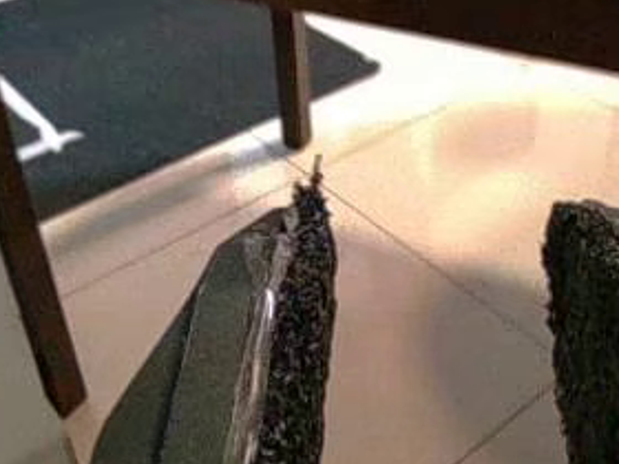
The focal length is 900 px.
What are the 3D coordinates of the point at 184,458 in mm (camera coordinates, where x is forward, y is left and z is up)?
(74, 10, -18)

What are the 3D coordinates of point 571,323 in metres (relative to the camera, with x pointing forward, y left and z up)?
(0.105, -0.031, -0.011)

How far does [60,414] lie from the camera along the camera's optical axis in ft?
3.446

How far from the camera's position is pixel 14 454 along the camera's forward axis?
941 millimetres

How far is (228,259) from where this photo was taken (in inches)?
3.67

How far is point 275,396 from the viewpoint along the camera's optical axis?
0.080 meters

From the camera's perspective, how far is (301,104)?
1436 millimetres

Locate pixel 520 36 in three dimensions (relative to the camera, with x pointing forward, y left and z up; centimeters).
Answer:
(48.4, -11.8, 10.9)

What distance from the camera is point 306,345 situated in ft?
0.296

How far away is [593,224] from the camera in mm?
102

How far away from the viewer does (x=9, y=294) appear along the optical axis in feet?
2.816

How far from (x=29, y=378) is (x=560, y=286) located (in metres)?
0.870

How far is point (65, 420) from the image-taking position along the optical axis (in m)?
1.053
